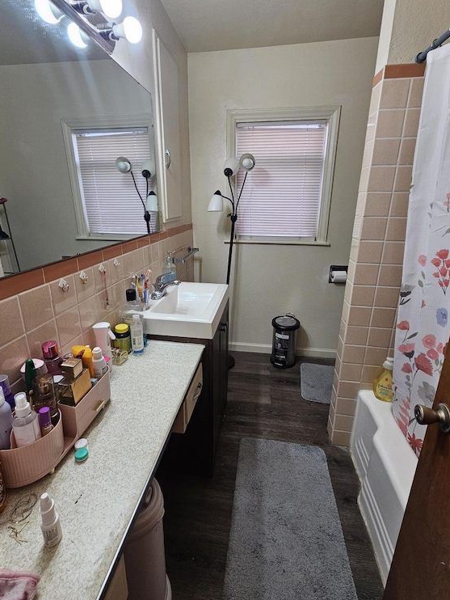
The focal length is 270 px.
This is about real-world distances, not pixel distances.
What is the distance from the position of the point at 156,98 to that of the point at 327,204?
1.49 meters

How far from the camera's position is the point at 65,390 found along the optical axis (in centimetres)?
71

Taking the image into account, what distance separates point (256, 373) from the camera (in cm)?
242

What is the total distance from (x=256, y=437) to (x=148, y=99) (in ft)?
6.88

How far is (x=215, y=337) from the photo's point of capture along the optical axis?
133 cm

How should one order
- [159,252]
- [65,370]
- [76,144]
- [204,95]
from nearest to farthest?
1. [65,370]
2. [76,144]
3. [159,252]
4. [204,95]

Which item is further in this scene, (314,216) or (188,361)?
(314,216)

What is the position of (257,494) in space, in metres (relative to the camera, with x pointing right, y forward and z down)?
(0.16, 1.45, 0.98)

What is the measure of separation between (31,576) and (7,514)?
0.53 feet

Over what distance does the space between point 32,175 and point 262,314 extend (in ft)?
6.97

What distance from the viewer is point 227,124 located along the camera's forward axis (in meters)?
2.14

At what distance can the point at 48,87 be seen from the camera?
0.83 meters

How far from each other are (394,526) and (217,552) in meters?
0.72

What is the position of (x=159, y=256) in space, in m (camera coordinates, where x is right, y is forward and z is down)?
(-0.42, 1.71, -0.28)

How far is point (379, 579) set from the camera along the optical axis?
1149 millimetres

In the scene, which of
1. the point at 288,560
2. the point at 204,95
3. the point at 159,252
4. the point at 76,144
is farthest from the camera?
the point at 204,95

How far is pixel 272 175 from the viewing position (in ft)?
7.38

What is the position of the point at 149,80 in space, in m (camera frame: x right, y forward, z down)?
(-0.42, 1.43, -1.22)

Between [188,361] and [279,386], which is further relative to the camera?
[279,386]

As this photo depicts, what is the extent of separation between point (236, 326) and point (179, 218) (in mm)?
1191

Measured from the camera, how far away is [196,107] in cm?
214

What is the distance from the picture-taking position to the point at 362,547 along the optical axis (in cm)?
125

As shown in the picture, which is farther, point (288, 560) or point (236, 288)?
point (236, 288)
